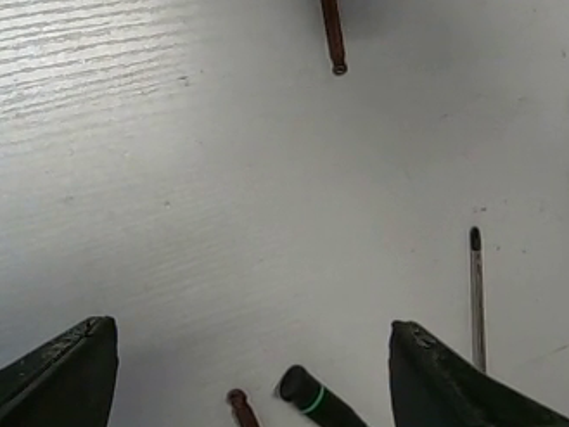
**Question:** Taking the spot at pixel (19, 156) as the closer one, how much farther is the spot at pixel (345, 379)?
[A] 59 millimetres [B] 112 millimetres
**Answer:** A

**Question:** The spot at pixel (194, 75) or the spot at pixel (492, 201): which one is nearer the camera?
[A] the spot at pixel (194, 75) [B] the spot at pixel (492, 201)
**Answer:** A

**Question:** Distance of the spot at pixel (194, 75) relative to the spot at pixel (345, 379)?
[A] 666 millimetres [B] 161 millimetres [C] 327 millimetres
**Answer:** B

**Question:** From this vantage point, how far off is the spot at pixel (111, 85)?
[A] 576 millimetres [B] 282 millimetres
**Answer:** B

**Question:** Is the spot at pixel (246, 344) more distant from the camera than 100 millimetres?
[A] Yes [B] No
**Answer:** A

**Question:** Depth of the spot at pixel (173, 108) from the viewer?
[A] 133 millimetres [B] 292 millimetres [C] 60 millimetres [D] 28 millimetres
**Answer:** B

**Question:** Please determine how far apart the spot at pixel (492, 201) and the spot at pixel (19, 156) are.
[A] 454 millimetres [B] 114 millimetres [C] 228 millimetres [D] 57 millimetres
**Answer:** C

